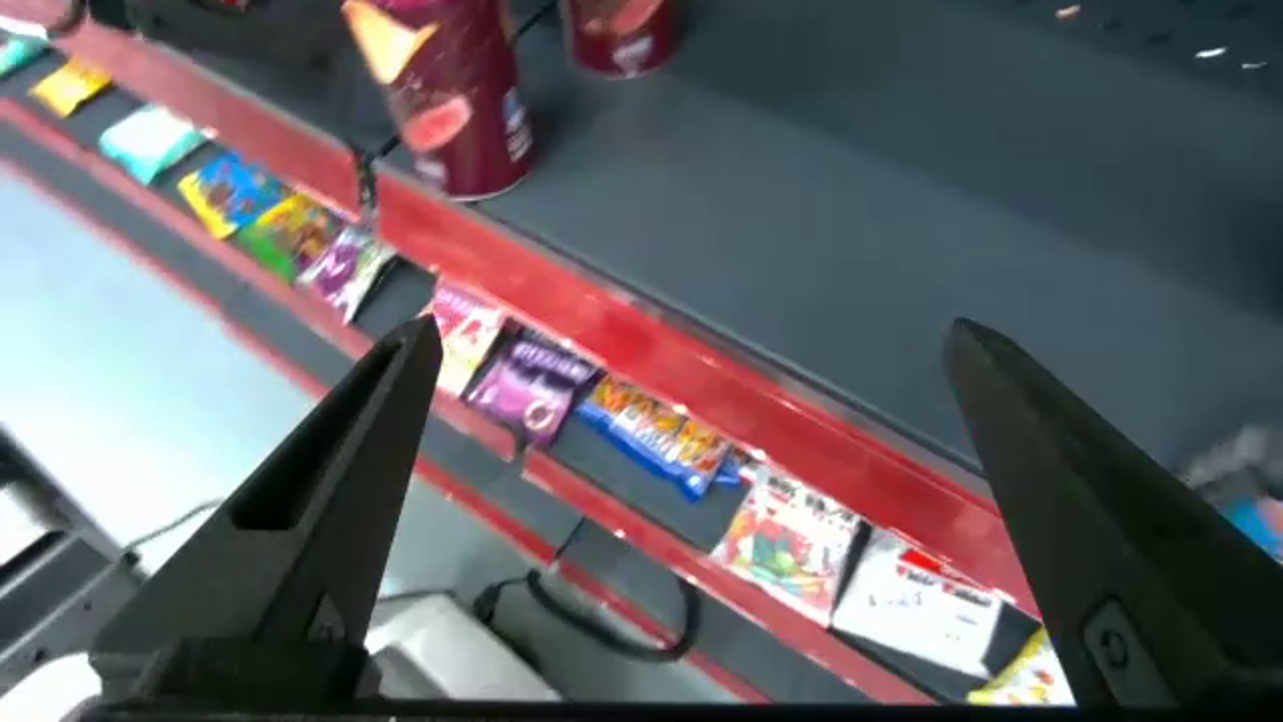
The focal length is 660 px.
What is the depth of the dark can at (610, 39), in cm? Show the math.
True size ≈ 6.3 cm
Edges: (566, 39), (676, 39)
Size in pixels = 676 - 566 = 110 px
Depth = focal length * true size / size in pixels = 660 * 6.3 / 110 = 37.8 cm
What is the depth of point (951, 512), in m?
0.263
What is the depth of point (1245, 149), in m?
0.338
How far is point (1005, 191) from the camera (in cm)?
33.0
